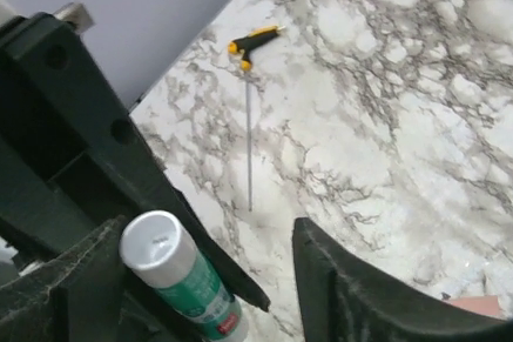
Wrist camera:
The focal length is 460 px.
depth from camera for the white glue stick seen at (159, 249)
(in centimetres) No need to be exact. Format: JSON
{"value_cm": 13}
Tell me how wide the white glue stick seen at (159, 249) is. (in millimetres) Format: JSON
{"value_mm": 17}
